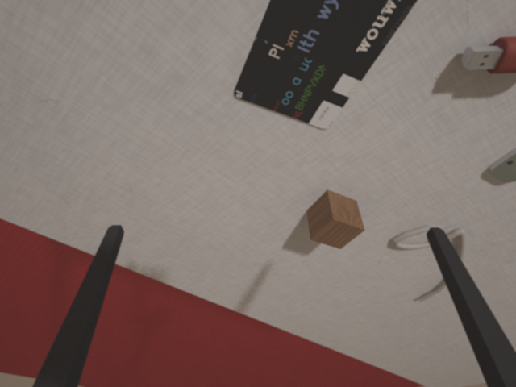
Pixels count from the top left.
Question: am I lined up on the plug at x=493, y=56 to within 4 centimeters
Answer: No.

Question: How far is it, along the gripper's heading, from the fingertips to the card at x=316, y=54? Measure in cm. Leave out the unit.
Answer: 7.8

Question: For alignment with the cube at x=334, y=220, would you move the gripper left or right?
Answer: right

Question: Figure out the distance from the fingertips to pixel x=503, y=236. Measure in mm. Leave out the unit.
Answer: 232

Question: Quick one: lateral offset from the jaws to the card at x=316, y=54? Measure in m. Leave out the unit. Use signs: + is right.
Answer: 0.020

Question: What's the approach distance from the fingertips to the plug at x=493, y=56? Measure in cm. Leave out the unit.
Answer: 6.9

